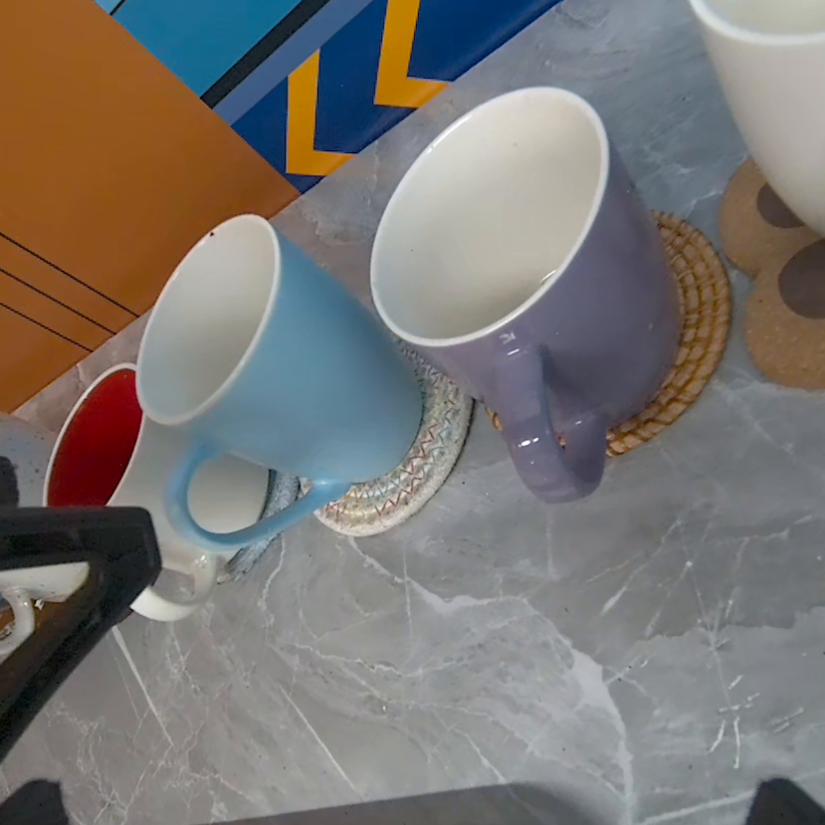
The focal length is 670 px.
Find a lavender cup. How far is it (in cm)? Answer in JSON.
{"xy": [527, 236], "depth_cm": 26.1}
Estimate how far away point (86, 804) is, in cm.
37.2
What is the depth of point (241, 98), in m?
0.442
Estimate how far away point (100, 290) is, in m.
0.574
